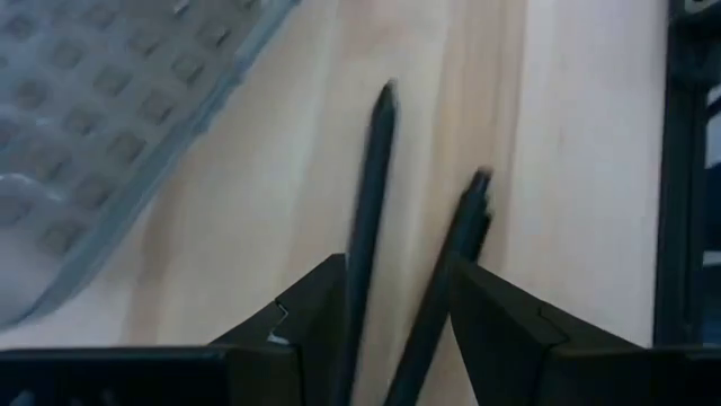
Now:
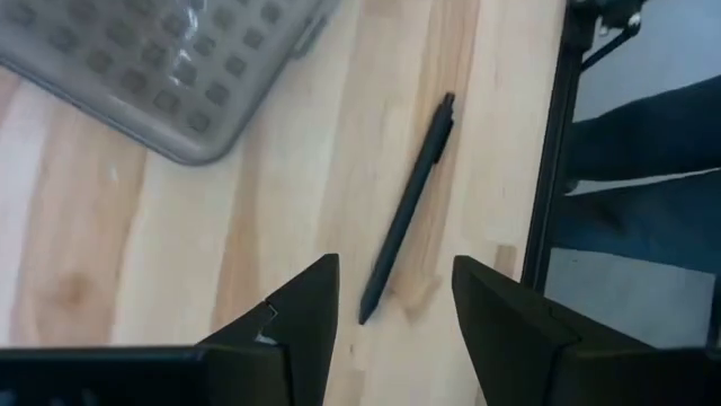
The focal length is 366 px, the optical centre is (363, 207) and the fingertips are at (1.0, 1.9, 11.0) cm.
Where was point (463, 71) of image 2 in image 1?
[504, 132]
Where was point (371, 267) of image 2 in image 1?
out of view
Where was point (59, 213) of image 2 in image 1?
out of view
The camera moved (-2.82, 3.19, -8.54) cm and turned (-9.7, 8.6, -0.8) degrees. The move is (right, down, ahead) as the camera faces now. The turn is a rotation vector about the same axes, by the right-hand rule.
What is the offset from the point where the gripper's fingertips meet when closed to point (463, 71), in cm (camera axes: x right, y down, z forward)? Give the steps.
Match in image 1: (504, 132)
Lens distortion: small
Corrected for the turn = (504, 132) rotated by (9.7, -8.6, 0.8) degrees = (451, 71)
Disparity in x = 451 - 463 = -12 px
Pixels from centre = 451 - 363 = 88 px
Depth = (focal length * move right - pixels from centre * move ahead) / disparity = (366 * (-2.82) - 88 * (-8.54)) / (-12) = (-1032.12 - (-751.52)) / (-12) = -280.6 / (-12) = 23.4 cm
Right of the camera = (x - centre x) * depth / focal length = (463 - 363) * 23.4 / 366 = 6.4 cm
Down from the camera = (y - centre y) * depth / focal length = (71 - 207) * 23.4 / 366 = -8.7 cm
Offset = (right, down, depth) - fingertips = (6.4, -8.7, 23.4) - (1.0, 1.9, 11.0) = (5.4, -10.6, 12.4) cm
Is that point where the fingertips would close? no
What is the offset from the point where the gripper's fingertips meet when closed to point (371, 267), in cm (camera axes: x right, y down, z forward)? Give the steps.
Match in image 1: out of view, so can't triangulate
Depth by eye ~ 21.6 cm
Right of the camera = (x - centre x) * depth / focal length = (371 - 363) * 21.6 / 366 = 0.5 cm
Down from the camera = (y - centre y) * depth / focal length = (267 - 207) * 21.6 / 366 = 3.5 cm
Offset = (right, down, depth) - fingertips = (0.5, 3.5, 21.6) - (1.0, 1.9, 11.0) = (-0.5, 1.6, 10.6) cm
Is that point where the fingertips would close? no
